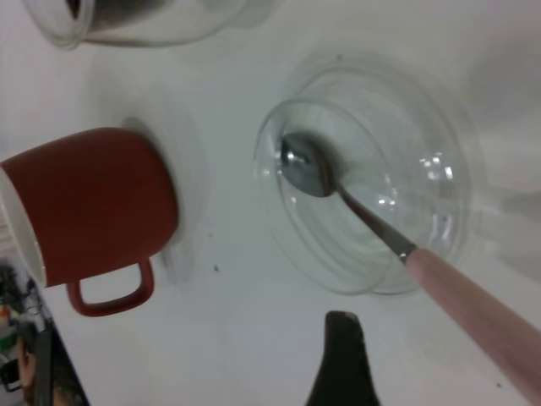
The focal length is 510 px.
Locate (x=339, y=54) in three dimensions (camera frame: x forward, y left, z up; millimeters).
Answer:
(186, -26, 55)

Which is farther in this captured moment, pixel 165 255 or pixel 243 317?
pixel 165 255

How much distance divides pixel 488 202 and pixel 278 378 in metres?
0.189

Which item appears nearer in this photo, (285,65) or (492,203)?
(492,203)

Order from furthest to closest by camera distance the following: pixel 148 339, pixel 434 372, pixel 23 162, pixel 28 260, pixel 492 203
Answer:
1. pixel 148 339
2. pixel 28 260
3. pixel 23 162
4. pixel 434 372
5. pixel 492 203

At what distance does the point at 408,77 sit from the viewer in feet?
0.545

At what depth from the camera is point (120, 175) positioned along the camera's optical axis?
309mm

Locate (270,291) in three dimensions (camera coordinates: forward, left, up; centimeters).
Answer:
(27.9, -0.2, -4.5)

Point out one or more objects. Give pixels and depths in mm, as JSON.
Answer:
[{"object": "coffee cup", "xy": [136, 20], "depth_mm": 183}, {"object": "pink spoon", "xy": [372, 220], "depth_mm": 191}, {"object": "cup lid", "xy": [423, 169], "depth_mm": 173}, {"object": "red cup", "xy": [94, 204], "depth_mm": 297}]

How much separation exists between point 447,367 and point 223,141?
0.149 meters

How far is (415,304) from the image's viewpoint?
197 millimetres

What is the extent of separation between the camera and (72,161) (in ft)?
0.991

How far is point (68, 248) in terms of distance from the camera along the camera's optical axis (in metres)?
0.292

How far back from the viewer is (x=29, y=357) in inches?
77.53

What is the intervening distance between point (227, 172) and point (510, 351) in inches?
7.11

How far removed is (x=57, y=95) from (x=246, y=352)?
0.288 meters

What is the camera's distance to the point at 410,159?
0.176 meters

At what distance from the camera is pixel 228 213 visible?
0.941ft
